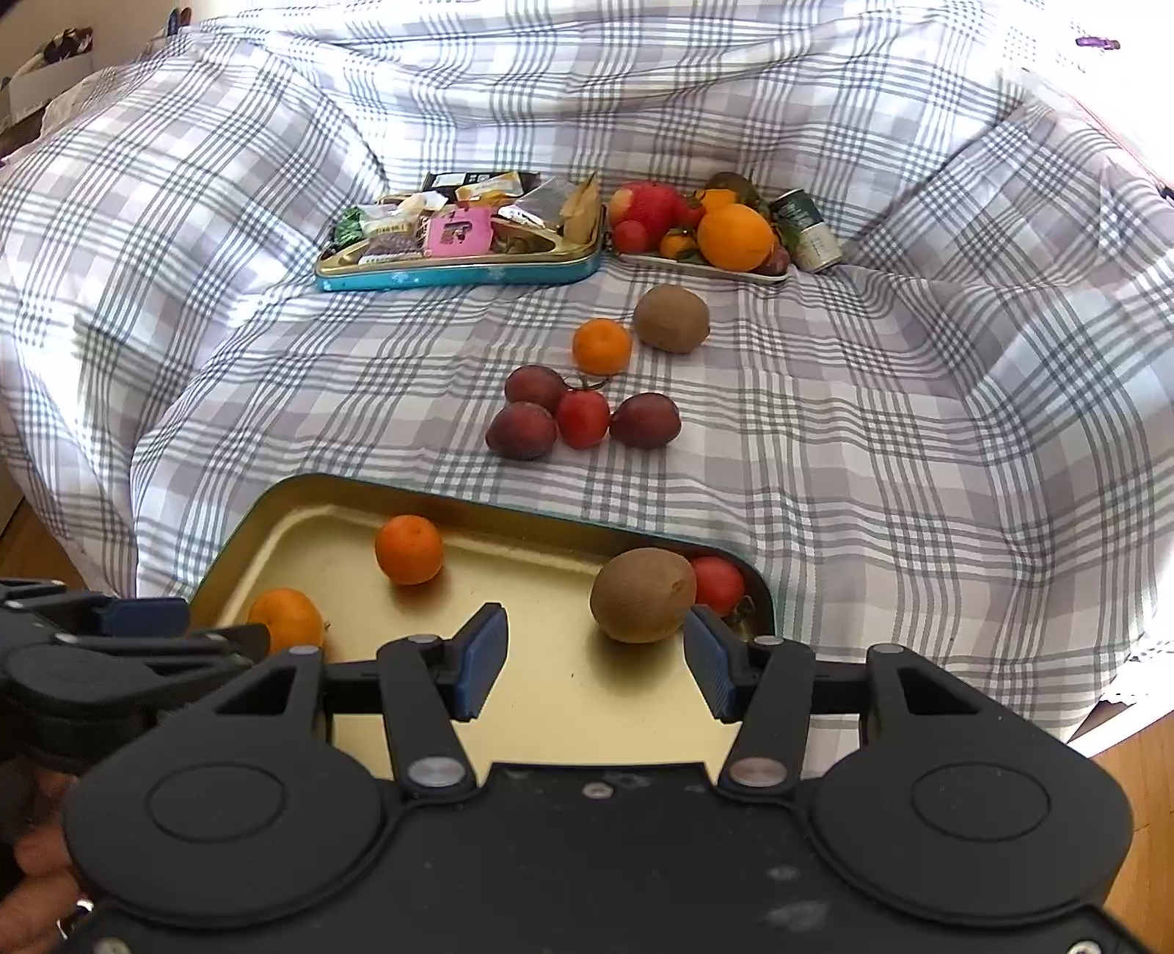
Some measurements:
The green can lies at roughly 53.7 cm from the camera.
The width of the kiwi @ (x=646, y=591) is 5.3 cm.
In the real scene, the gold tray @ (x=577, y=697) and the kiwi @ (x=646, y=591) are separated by 6.6 cm, point to point.
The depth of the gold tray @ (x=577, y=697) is 26.3 cm.
